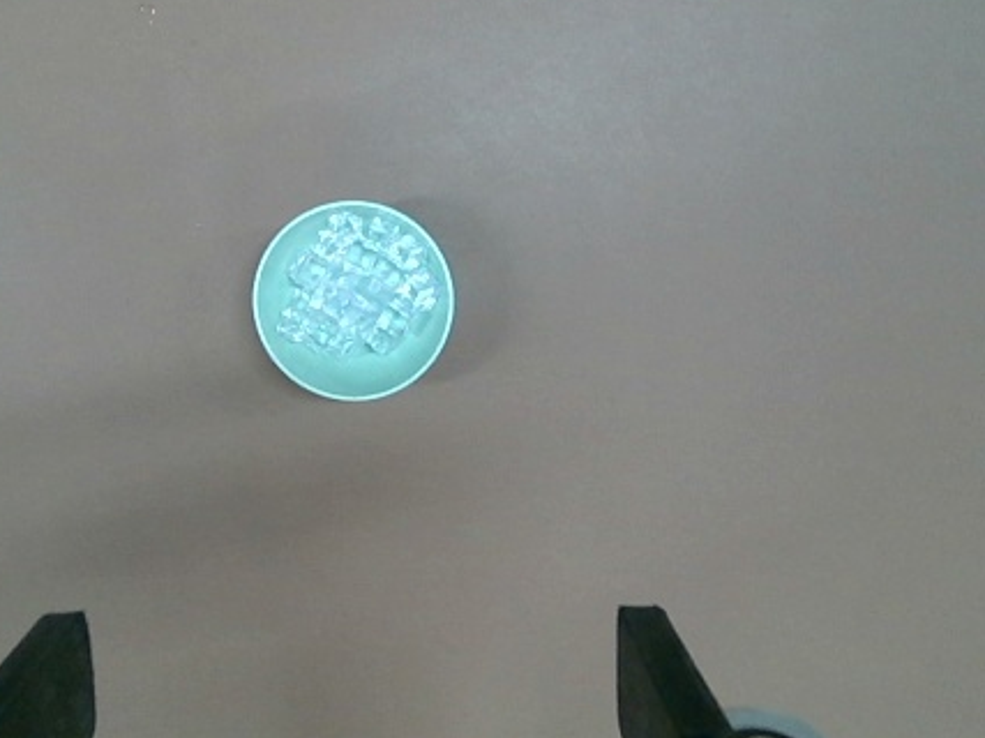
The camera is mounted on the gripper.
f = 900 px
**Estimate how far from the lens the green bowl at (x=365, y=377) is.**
About 624 mm.

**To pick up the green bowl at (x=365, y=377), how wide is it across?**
About 135 mm.

